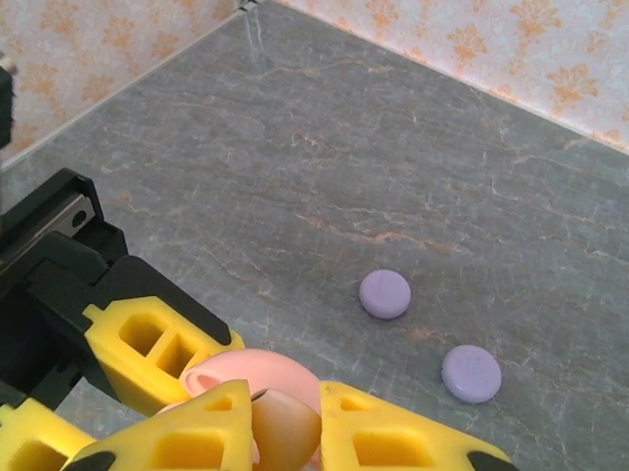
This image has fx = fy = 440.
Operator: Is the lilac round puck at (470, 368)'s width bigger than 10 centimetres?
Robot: No
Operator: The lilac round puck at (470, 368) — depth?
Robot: 377 millimetres
